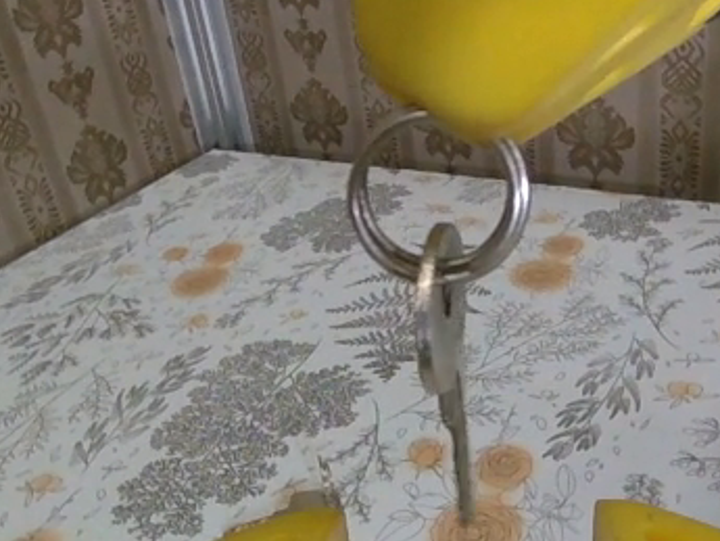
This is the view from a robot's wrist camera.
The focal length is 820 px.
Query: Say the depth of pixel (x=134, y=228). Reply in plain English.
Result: The camera sees pixel (x=134, y=228) at a depth of 68.9 cm.
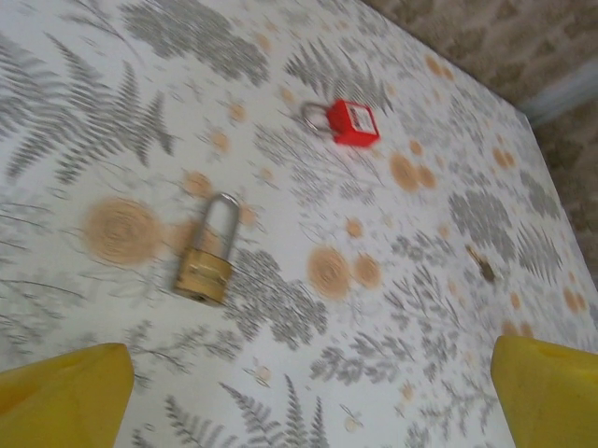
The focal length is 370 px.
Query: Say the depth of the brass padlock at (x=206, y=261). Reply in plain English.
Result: The camera sees the brass padlock at (x=206, y=261) at a depth of 21.1 cm.
